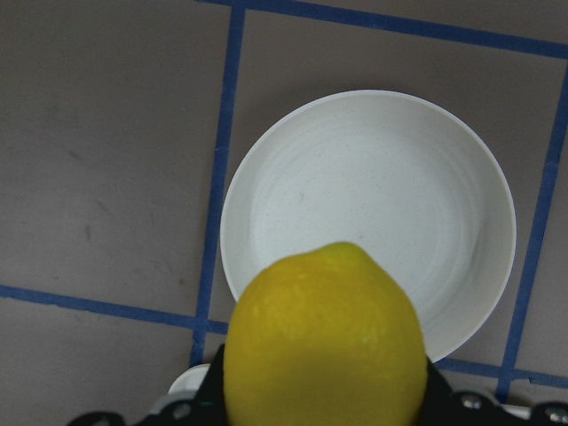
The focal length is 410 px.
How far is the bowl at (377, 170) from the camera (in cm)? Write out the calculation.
Real size: about 19.4 cm
Edges: (237, 170), (513, 256)
Size in the image = sqrt((513 - 237)^2 + (256 - 170)^2) = 289 px
Depth = focal length * real size / size in the image = 410 * 19.4 / 289 = 27.5 cm
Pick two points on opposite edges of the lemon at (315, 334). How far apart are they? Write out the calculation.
Real size: about 7.0 cm
Edges: (228, 334), (421, 334)
Size in the image = 421 - 228 = 193 px
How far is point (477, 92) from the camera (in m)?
0.29
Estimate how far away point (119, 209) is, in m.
0.31
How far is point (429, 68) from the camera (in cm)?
28.7
